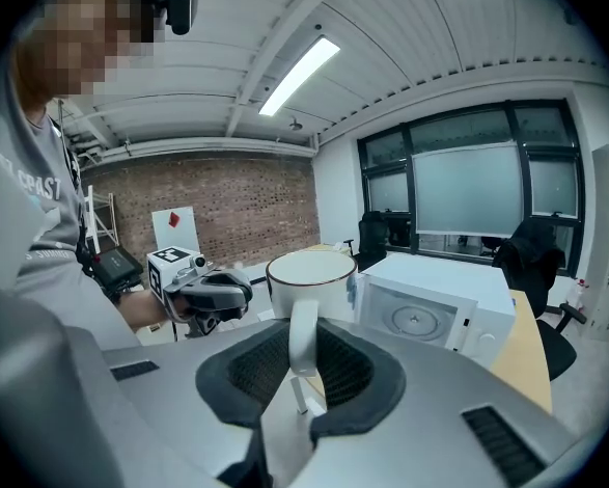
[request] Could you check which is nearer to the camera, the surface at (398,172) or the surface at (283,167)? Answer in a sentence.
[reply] Of the surface at (398,172) and the surface at (283,167), the shallower in depth is the surface at (398,172).
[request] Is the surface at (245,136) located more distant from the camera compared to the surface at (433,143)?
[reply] Yes
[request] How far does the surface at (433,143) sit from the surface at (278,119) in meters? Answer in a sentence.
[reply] The estimated distance from the surface at (433,143) to the surface at (278,119) is 2.60 m.
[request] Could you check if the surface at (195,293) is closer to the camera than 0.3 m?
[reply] Yes
